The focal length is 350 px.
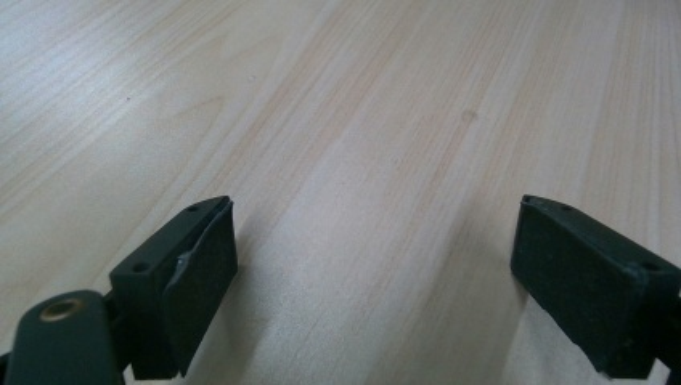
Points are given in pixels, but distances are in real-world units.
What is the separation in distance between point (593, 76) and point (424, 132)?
0.078m

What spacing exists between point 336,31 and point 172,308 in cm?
13.3

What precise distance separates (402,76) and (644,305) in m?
0.110

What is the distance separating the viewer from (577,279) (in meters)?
0.066

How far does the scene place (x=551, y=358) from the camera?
0.091m

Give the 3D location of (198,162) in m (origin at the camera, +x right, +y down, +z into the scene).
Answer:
(-0.049, -0.010, 0.120)

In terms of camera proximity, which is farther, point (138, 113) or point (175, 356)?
point (138, 113)

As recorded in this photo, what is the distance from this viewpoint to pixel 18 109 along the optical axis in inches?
5.18

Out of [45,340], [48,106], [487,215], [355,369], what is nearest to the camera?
[45,340]

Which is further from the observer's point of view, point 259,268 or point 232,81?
point 232,81

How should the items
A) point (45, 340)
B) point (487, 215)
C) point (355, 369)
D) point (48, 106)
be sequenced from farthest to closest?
point (48, 106) → point (487, 215) → point (355, 369) → point (45, 340)

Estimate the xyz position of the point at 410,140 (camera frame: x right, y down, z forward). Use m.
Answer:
(0.025, -0.019, 0.125)

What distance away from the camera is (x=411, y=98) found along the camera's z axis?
0.134 meters

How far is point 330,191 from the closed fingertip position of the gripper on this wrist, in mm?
15

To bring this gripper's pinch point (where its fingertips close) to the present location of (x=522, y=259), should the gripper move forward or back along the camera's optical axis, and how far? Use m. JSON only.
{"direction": "back", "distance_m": 0.019}

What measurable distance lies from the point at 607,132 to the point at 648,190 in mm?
25

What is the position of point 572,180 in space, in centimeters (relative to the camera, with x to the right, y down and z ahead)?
(7.8, -0.4, 11.7)

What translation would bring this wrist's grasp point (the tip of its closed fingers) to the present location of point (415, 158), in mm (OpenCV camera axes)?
(16, -20, 8)

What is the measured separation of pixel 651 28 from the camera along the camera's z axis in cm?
15.5

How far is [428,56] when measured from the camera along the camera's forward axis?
0.478 feet

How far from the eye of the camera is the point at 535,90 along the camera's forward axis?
0.137m

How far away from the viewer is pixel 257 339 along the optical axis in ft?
0.307

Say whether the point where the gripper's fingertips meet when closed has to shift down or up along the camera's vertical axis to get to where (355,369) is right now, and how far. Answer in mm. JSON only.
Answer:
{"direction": "down", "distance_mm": 39}

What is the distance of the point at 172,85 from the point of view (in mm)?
138

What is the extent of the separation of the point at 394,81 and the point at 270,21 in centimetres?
6.5

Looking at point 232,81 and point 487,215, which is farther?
point 232,81

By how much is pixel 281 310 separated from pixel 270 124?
6.7 centimetres
